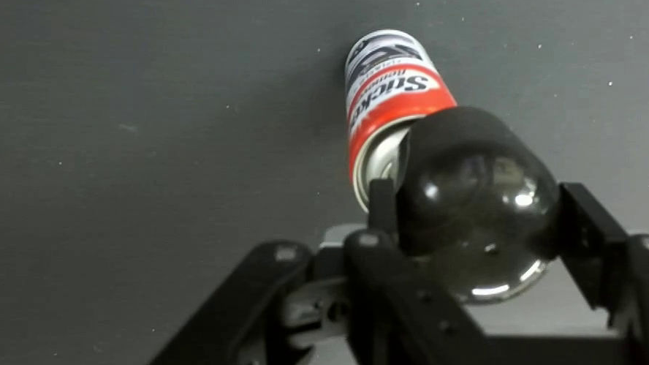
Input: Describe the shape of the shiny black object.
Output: It is rounded, with a smooth, dome-like form.
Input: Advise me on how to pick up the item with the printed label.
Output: Grip it gently around its sides so that it doesn't dent or roll away.
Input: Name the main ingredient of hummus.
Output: Chickpeas
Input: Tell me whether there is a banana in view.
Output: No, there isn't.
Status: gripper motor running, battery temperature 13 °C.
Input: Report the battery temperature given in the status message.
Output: The battery temperature is 13 °C.
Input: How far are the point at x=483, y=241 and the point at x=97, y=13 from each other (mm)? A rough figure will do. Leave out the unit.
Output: 271
